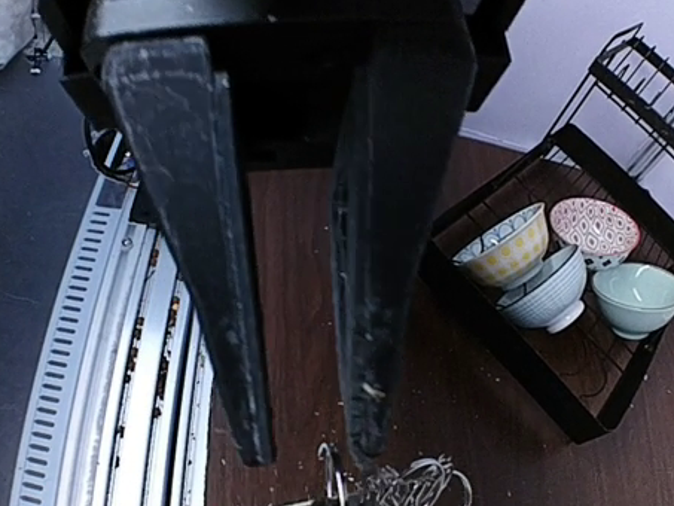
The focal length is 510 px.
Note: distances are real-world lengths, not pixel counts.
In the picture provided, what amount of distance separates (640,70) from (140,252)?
684mm

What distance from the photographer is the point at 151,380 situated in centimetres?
41.1

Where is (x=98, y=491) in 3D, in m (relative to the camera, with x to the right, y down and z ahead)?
(-0.192, 0.193, 0.346)

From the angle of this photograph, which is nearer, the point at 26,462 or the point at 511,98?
the point at 26,462

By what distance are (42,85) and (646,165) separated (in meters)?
0.988

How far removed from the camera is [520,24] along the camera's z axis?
24.32 inches

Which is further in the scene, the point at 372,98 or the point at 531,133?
the point at 531,133

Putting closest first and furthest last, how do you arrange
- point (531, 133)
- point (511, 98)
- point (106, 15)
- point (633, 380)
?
point (106, 15), point (633, 380), point (511, 98), point (531, 133)

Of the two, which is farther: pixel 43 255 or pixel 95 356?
pixel 43 255

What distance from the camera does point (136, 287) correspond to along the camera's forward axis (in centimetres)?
45.2

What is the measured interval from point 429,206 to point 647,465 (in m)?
0.596

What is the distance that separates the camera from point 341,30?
79 mm

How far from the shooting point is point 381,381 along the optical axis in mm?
88

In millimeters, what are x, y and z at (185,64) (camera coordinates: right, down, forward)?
(-24, -30, 74)

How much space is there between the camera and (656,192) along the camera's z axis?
78.3cm

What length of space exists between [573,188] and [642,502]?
0.462 metres

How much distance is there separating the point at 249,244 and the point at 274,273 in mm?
426

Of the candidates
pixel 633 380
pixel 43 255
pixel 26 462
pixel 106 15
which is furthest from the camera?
pixel 633 380

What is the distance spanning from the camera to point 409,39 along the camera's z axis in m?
0.078

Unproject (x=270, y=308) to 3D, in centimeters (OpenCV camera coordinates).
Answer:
(-6.4, 5.4, 48.1)

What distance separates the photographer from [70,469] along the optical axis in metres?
0.346

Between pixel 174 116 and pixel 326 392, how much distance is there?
15.86 inches

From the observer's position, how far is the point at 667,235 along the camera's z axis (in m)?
0.655
